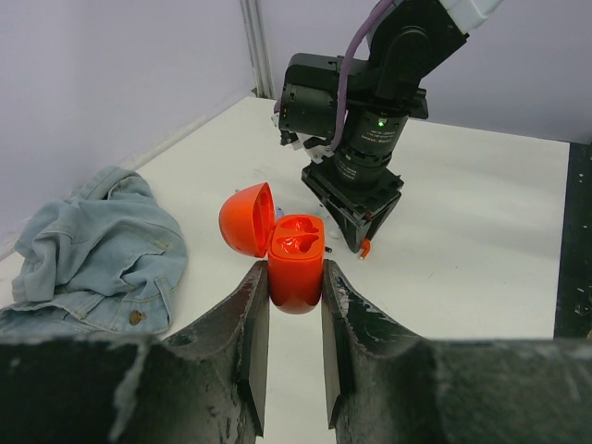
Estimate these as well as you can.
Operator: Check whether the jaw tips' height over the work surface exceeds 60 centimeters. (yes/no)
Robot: no
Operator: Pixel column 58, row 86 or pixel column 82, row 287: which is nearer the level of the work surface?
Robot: pixel column 82, row 287
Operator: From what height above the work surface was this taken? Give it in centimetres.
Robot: roughly 35 centimeters
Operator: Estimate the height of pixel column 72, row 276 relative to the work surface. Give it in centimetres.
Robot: roughly 3 centimeters
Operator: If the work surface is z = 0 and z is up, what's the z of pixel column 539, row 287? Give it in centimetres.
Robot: roughly 0 centimeters
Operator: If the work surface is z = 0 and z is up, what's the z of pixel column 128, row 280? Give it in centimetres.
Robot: roughly 5 centimeters
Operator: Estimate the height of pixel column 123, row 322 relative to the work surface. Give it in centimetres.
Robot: roughly 2 centimeters
